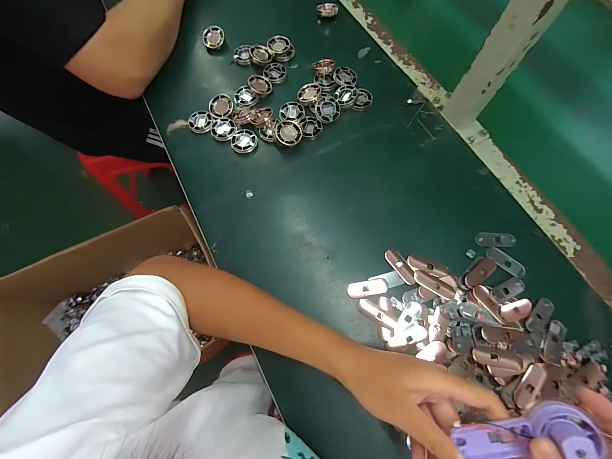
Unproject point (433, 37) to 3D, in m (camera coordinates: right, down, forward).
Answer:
(0.261, -0.393, 0.556)

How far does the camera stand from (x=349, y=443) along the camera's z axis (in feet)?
0.98

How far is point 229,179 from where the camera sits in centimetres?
38.8

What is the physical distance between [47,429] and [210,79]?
0.50m

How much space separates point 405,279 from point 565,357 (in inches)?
7.40

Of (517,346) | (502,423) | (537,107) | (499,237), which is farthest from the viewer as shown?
(537,107)

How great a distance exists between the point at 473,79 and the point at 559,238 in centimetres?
23.6

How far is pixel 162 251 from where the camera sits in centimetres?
102.8

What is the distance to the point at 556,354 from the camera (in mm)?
304

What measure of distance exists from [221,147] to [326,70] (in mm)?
212

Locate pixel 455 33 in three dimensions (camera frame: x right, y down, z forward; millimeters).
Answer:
(294, -385, 534)

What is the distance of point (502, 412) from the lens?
0.21 m

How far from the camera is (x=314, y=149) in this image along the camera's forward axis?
1.369ft

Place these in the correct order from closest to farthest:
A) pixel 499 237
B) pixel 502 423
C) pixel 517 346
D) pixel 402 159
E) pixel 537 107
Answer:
pixel 502 423 → pixel 517 346 → pixel 499 237 → pixel 402 159 → pixel 537 107

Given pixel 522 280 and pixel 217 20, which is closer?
pixel 522 280

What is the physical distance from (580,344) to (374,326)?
0.23 meters

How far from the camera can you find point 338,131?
1.392 feet

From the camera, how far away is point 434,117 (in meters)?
0.42

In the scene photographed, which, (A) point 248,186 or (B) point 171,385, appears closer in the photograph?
(B) point 171,385

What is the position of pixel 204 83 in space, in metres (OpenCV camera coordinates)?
(-0.178, -0.255, 0.475)

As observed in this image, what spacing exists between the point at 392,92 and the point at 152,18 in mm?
397

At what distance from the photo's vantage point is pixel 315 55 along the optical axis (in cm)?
48.0

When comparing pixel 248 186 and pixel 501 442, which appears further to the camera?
pixel 248 186
